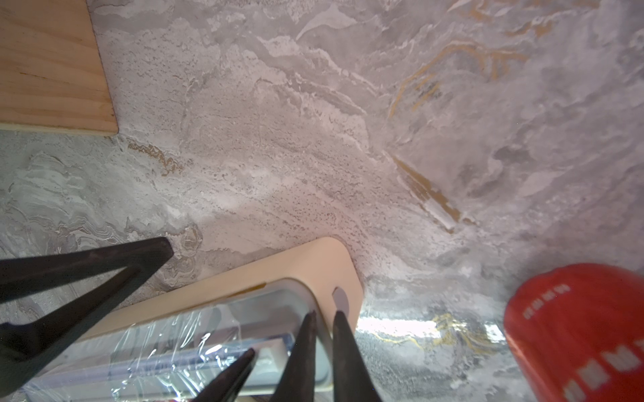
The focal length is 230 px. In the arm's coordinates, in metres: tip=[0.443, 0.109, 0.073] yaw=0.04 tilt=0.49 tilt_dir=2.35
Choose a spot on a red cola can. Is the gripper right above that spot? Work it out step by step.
Red cola can: at (573, 321)
Where the gripper would land: (338, 297)
Gap right in the picture ≈ 0.090 m
Gap up in the picture ≈ 0.009 m, ignoring height (the point only appears below the landing spot because of the viewpoint)
Picture right, in the arm's axes = (cos(yaw), sin(yaw)) = (cos(0.04), sin(0.04)) = (0.999, 0.040)
Picture up, in the arm's axes = (-sin(yaw), cos(yaw)) = (-0.040, 0.999)
Move = gap right × picture right + gap up × picture up = 0.090 × (0.999, 0.040) + 0.009 × (-0.040, 0.999) = (0.090, 0.013) m
Goal = tip + move = (0.443, 0.109) + (0.090, 0.013) = (0.533, 0.122) m
Length of the move = √(0.090² + 0.013²) = 0.091 m
Lined up (within 0.02 m)? 0.091 ≥ 0.02, so no
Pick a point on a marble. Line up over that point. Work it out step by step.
Marble: at (430, 131)
Where the gripper would land: (338, 297)
Gap right in the picture ≈ 0.041 m
Gap up in the picture ≈ 0.081 m
Picture right, in the arm's axes = (cos(yaw), sin(yaw)) = (cos(0.04), sin(0.04)) = (0.999, 0.040)
Picture up, in the arm's axes = (-sin(yaw), cos(yaw)) = (-0.040, 0.999)
Move = gap right × picture right + gap up × picture up = 0.041 × (0.999, 0.040) + 0.081 × (-0.040, 0.999) = (0.038, 0.083) m
Goal = tip + move = (0.443, 0.109) + (0.038, 0.083) = (0.481, 0.192) m
Length of the move = √(0.038² + 0.083²) = 0.091 m
Lined up before the move (within 0.02 m)? 0.091 ≥ 0.02, so no
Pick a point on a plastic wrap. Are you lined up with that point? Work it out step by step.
Plastic wrap: at (157, 360)
Where the gripper would land: (338, 297)
Gap right in the picture ≈ -0.100 m
Gap up in the picture ≈ -0.041 m
Picture right, in the arm's axes = (cos(yaw), sin(yaw)) = (cos(0.04), sin(0.04)) = (0.999, 0.040)
Picture up, in the arm's axes = (-sin(yaw), cos(yaw)) = (-0.040, 0.999)
Move = gap right × picture right + gap up × picture up = -0.100 × (0.999, 0.040) + (-0.041) × (-0.040, 0.999) = (-0.098, -0.045) m
Goal = tip + move = (0.443, 0.109) + (-0.098, -0.045) = (0.345, 0.064) m
Length of the move = √((-0.098)² + (-0.045)²) = 0.108 m
Lined up (within 0.02 m)? 0.108 ≥ 0.02, so no
